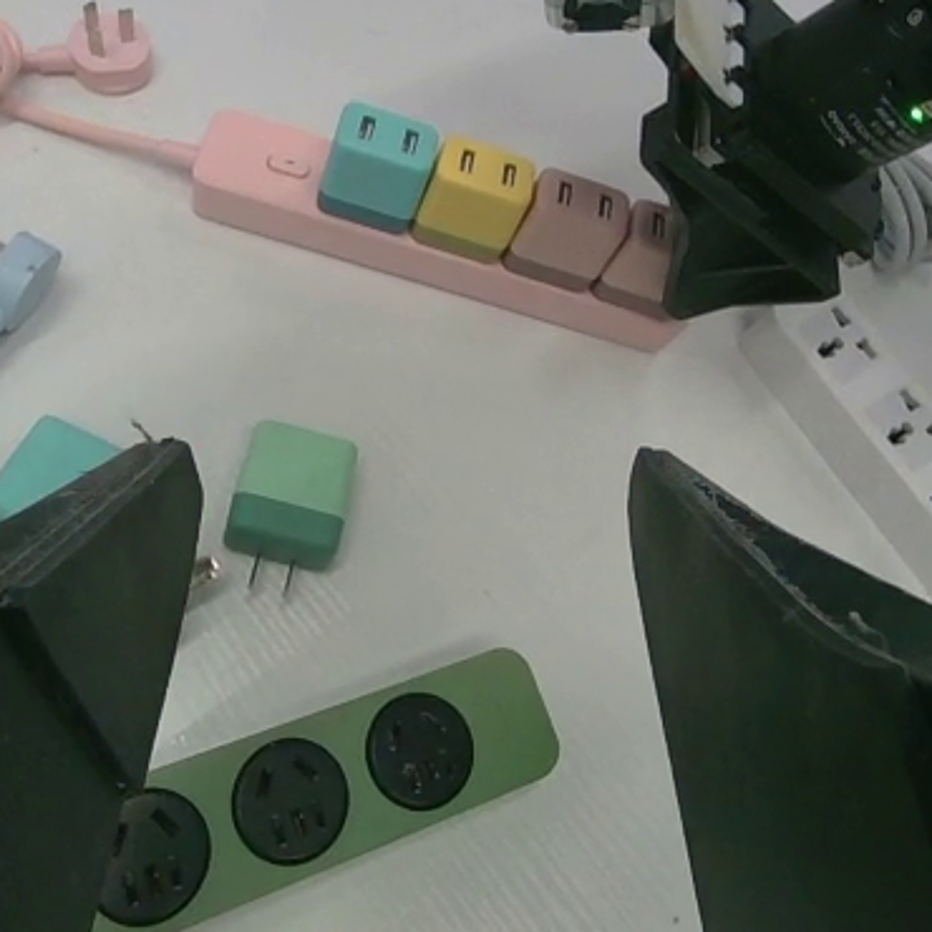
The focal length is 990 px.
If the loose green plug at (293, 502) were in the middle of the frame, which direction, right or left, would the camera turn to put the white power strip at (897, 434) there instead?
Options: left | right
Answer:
right
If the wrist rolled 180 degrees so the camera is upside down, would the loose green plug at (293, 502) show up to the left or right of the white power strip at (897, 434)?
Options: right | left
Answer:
right
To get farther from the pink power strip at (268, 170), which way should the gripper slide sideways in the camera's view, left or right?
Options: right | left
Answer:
right
